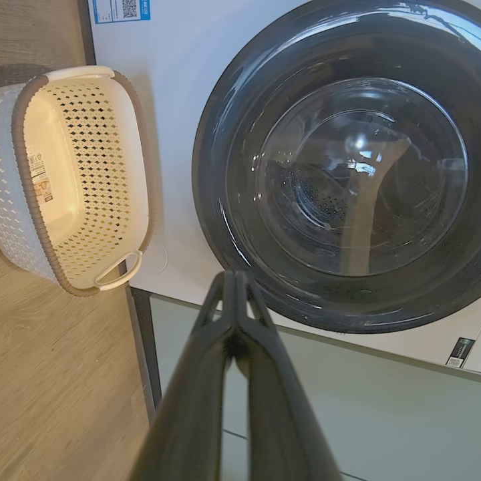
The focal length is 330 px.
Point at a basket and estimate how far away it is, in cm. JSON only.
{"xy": [47, 129], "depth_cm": 55.1}
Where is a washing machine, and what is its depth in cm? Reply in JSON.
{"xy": [403, 147], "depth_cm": 49.1}
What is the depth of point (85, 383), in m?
0.768
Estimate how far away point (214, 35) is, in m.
0.485
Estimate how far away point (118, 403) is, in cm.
92.6
